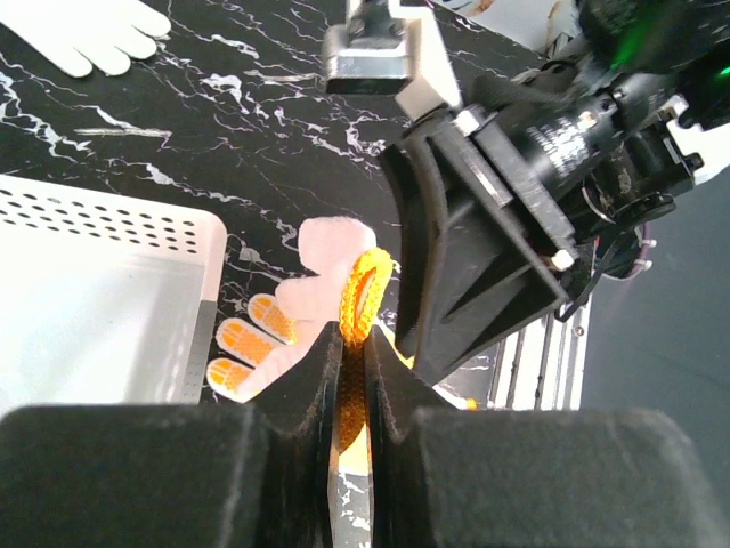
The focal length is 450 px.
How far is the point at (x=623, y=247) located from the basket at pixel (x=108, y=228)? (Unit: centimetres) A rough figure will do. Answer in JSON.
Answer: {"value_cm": 53}
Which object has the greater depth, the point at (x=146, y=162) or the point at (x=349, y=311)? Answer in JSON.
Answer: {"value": "point at (x=146, y=162)"}
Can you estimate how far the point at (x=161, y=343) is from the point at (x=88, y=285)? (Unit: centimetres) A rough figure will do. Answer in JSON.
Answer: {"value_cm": 7}
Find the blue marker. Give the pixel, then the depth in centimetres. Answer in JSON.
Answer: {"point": null, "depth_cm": null}
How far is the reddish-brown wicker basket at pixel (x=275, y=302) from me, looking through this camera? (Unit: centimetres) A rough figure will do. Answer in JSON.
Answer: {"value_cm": null}
